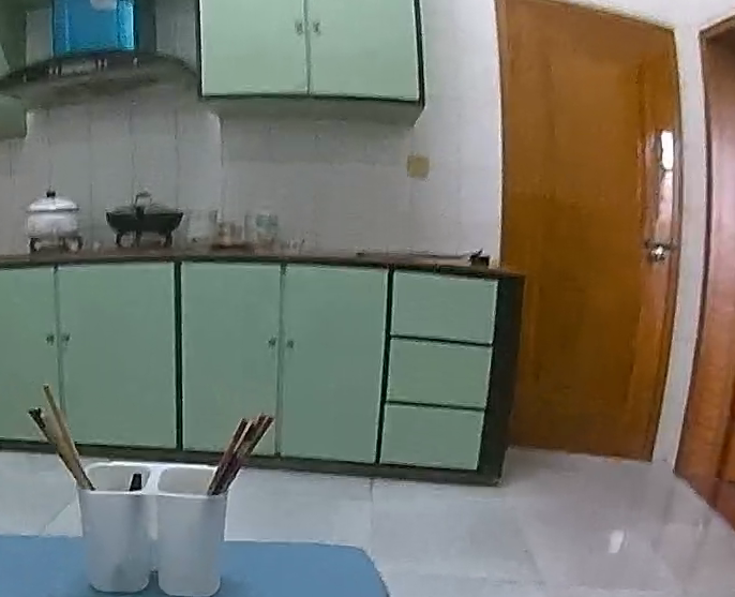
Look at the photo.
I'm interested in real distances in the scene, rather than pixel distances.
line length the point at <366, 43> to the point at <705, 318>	1821 mm.
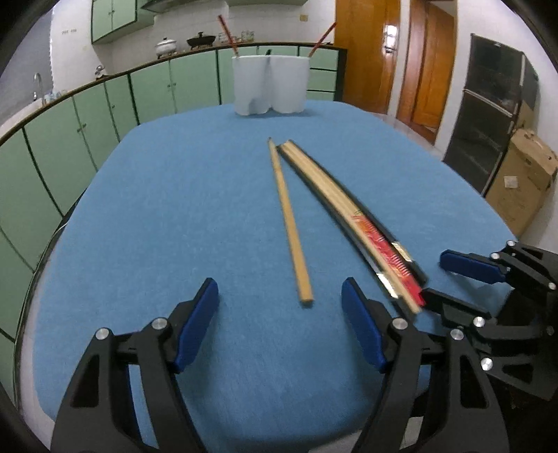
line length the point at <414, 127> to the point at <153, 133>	2890 mm.
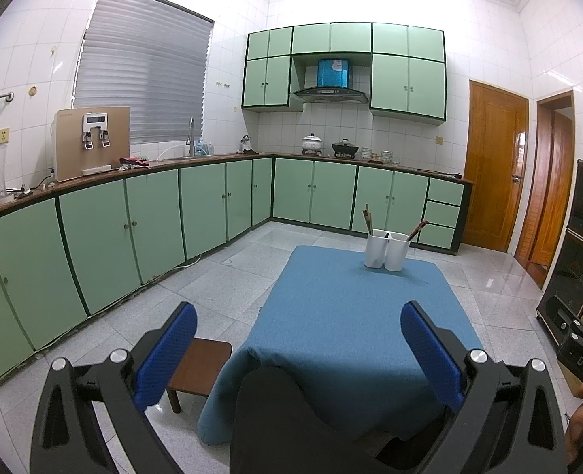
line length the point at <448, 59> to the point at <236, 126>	2762 mm.
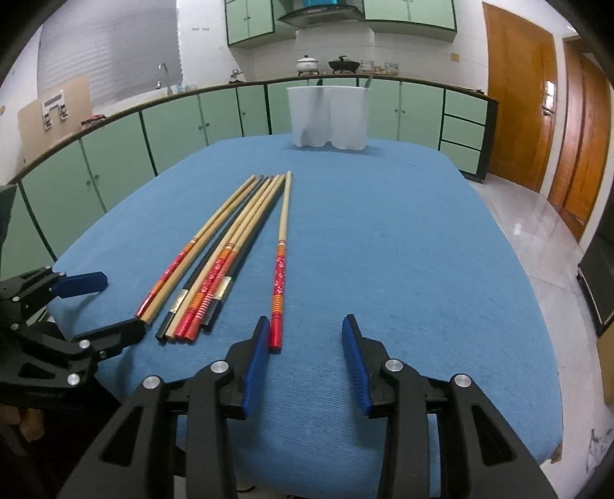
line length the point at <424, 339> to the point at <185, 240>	212 mm.
